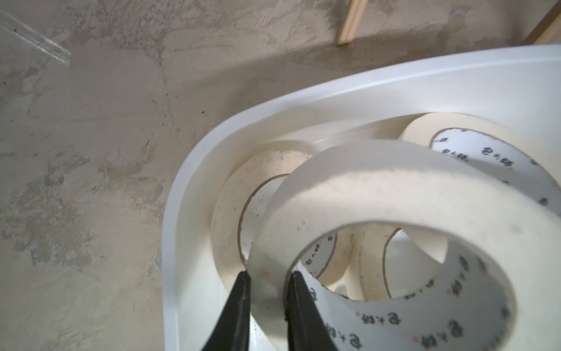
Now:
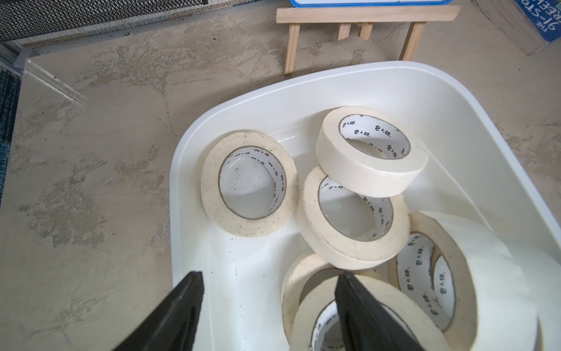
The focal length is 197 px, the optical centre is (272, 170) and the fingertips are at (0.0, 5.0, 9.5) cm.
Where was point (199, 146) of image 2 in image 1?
[210, 172]
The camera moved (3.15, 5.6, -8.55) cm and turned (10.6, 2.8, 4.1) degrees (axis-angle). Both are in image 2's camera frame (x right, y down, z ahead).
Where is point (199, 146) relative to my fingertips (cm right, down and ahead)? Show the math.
Match in image 1: (210, 172)
Lens distortion: small
With the camera's turn undone = (210, 172) rotated by (-10.6, -2.8, -4.1) degrees = (199, 214)
Parallax in y = 214 - 146 = 68 px
Pixels from centre = 214 - 170 = 44 px
Depth = (focal length · move down - pixels from centre · move ahead) / parallax = (197 · 5.6 - 44 · (-8.55)) / 68 = (1103.2 - (-376.2)) / 68 = 1479.4 / 68 = 21.8 cm
Right of the camera ≈ -8.1 cm
Down from the camera ≈ -2.5 cm
Offset = (right, down, depth) - fingertips = (-8.1, -2.5, 21.8) - (0.0, 5.0, 9.5) = (-8.1, -7.5, 12.3) cm
Between the fingers? no
